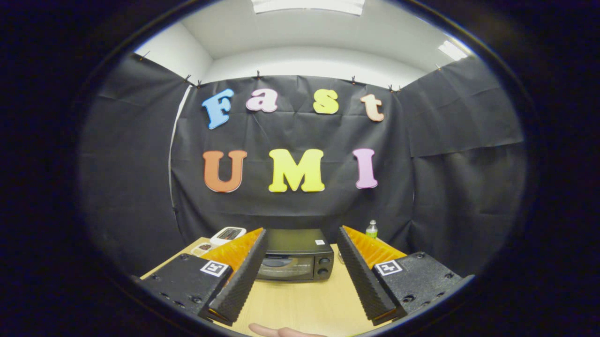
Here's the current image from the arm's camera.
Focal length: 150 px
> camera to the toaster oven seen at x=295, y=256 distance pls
39.4 cm.
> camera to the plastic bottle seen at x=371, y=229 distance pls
61.7 cm.
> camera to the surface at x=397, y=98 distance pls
101.0 cm.
